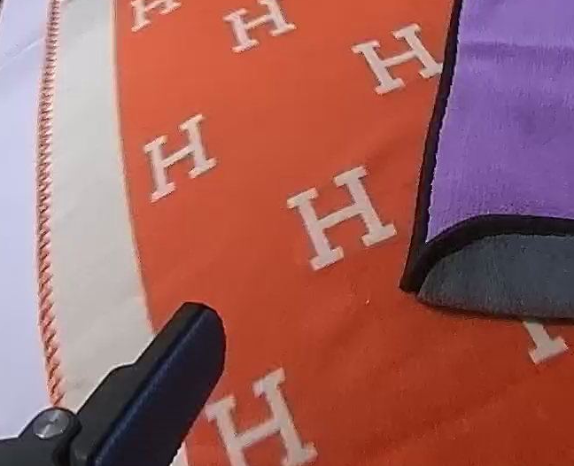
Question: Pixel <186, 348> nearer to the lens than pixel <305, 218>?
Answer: yes

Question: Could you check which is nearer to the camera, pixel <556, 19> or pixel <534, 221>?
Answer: pixel <534, 221>

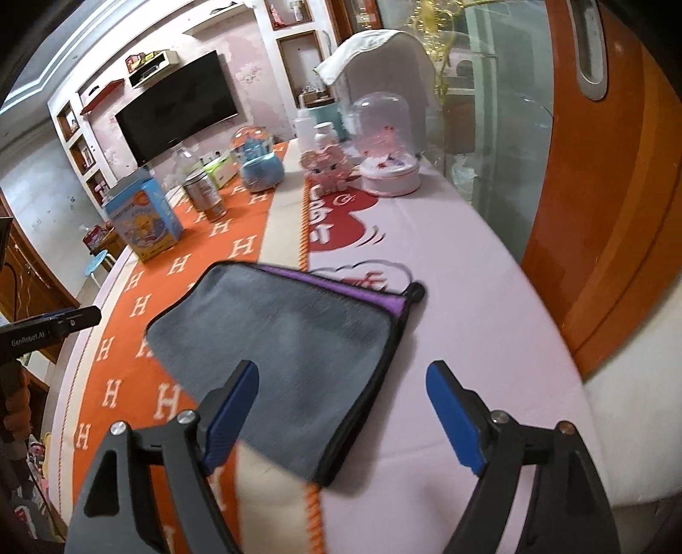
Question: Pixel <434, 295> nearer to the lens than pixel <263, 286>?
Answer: yes

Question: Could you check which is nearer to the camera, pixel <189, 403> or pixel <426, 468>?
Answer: pixel <426, 468>

